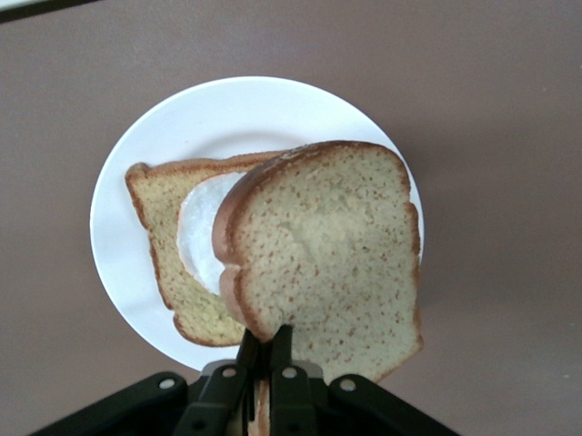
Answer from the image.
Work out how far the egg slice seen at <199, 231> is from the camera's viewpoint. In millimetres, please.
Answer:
Around 217 mm.
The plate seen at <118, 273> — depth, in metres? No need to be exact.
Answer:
Close to 0.24 m.
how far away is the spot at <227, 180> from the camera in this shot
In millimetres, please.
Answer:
It's 215 mm away.
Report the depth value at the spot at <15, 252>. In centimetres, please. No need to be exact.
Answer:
About 27 cm from the camera.
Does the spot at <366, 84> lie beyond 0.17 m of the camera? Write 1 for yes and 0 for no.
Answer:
1
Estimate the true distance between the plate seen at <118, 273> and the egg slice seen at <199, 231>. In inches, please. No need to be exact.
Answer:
Around 3 in, point to point.
